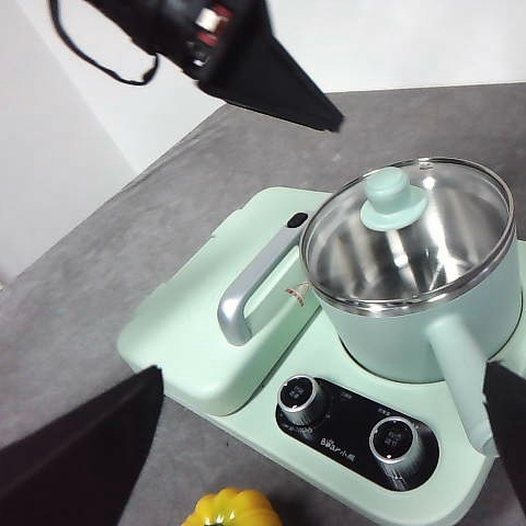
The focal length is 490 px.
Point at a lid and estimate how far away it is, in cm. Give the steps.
Location: (418, 229)
Edges: (307, 270), (512, 202)
Apparent span = √((512 - 307)² + (270 - 202)²) = 216 px
True span ≈ 15.5 cm
Depth = focal length · true span / apparent span = 490 · 15.5 / 216 = 35.2 cm
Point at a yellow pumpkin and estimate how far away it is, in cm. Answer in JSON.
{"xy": [232, 506], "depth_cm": 35.3}
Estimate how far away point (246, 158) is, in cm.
88.3
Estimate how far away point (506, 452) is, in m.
0.109
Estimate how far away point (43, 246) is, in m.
1.529
